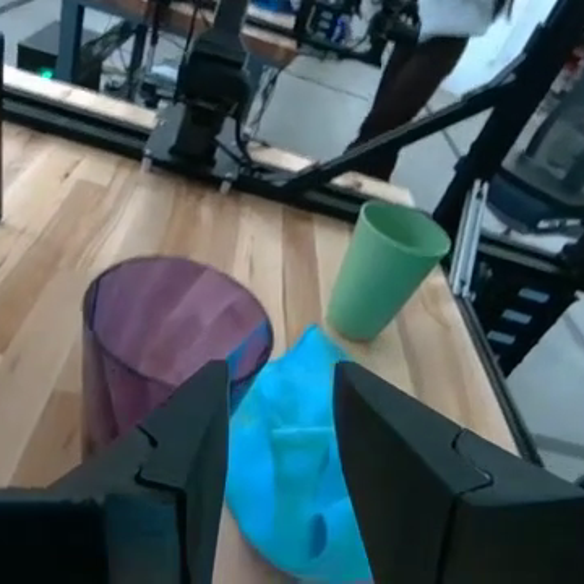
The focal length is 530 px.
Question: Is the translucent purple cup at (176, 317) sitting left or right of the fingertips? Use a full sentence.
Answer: Compared with the jaws, the translucent purple cup at (176, 317) is off to the left.

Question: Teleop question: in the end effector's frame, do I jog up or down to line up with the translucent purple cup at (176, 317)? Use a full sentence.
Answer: In gripper coordinates, the vertical direction toward the translucent purple cup at (176, 317) is down.

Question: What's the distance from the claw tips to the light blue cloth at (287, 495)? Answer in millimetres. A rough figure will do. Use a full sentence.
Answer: The distance from the fingertips to the light blue cloth at (287, 495) is 276 mm.

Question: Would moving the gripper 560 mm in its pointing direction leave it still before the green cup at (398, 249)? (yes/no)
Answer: no

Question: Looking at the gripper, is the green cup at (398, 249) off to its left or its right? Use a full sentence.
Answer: The lateral correction needed for the green cup at (398, 249) is to the right.

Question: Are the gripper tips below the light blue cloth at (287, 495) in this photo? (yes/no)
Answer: No.

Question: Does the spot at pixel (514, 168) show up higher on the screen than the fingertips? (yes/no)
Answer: Yes.

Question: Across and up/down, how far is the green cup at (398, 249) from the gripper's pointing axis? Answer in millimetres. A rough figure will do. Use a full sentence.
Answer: The sideways and vertical offset from the gripper's axis to the green cup at (398, 249) is 123 mm to the right and 60 mm down.

